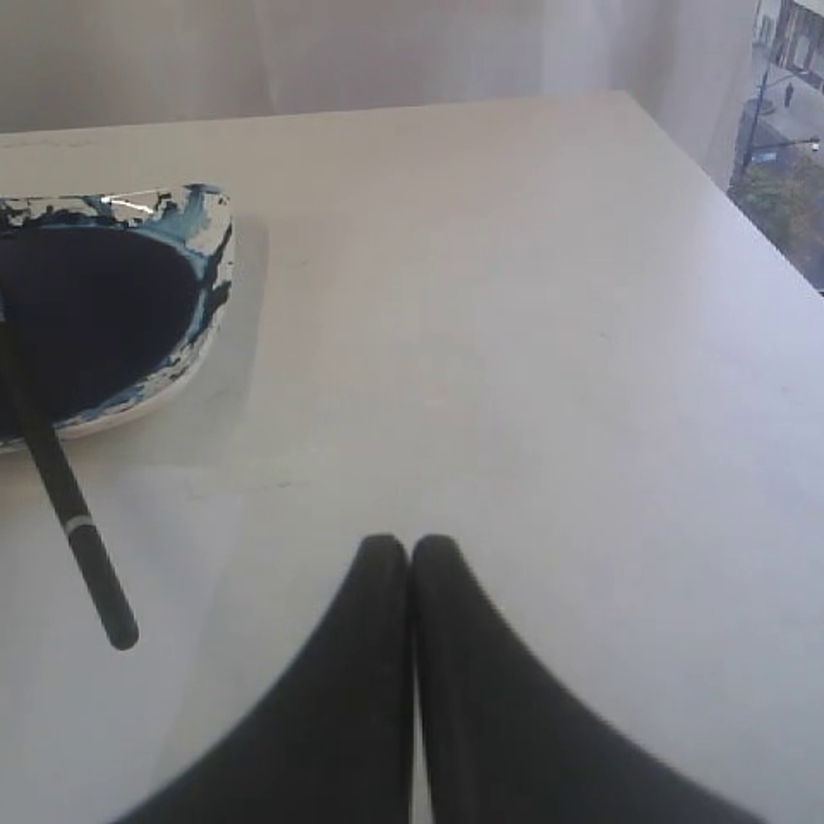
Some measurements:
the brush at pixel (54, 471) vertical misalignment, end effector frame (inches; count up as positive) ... -2.7
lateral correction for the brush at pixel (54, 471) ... left
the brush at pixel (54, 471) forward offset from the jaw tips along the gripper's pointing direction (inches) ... 7.2
